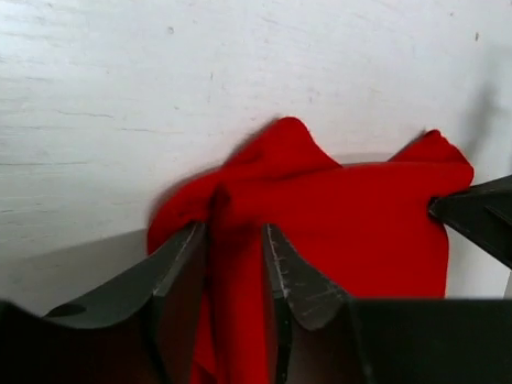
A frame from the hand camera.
What is the projected distance from the fingertips to the red t-shirt at column 365, row 223 along the approach direction? Answer in a sentence.
Measured along the approach axis, the fingertips are short of the red t-shirt at column 365, row 223 by 5.2 cm.
For alignment with the red t-shirt at column 365, row 223, what lateral step should the arm take? Answer in a sentence.
Measured sideways from the fingers, the position of the red t-shirt at column 365, row 223 is 7.0 cm to the right.
